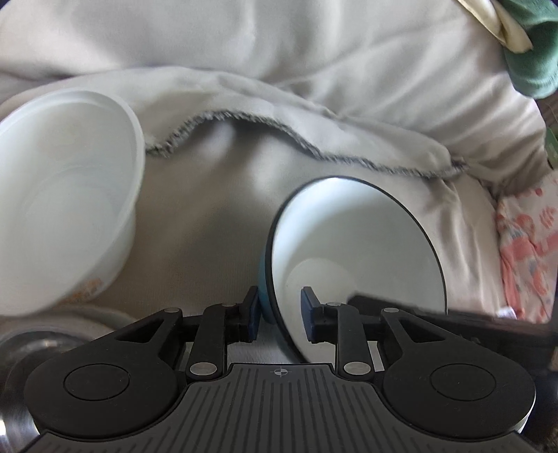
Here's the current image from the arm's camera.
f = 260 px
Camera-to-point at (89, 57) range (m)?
approx. 0.172 meters
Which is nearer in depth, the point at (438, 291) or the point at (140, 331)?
the point at (140, 331)
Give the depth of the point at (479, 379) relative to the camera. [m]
approx. 0.045 meters
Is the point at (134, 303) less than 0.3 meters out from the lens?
yep
